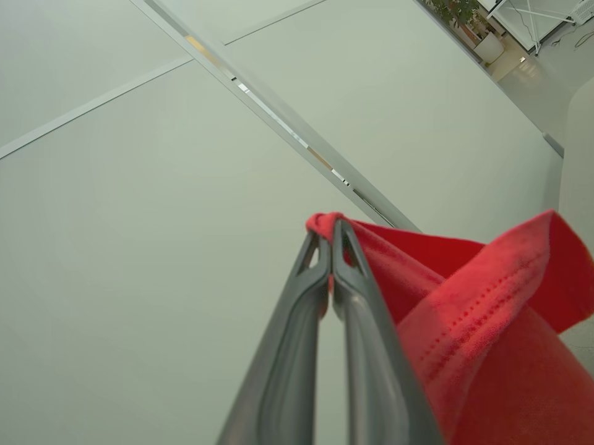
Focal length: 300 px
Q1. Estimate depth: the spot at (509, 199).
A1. 95.6 centimeters

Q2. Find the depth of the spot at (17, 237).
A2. 47.3 centimeters

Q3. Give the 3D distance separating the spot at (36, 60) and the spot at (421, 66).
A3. 110.6 centimeters

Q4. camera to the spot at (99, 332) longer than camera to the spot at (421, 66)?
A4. No

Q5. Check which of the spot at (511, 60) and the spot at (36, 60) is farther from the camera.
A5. The spot at (511, 60)

